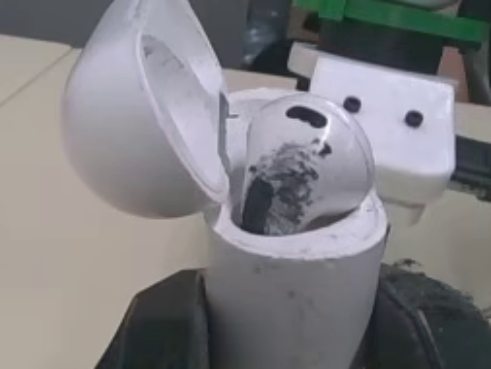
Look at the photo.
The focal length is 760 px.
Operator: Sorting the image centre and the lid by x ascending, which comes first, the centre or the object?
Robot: the object
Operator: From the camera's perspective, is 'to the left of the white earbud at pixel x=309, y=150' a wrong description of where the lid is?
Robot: no
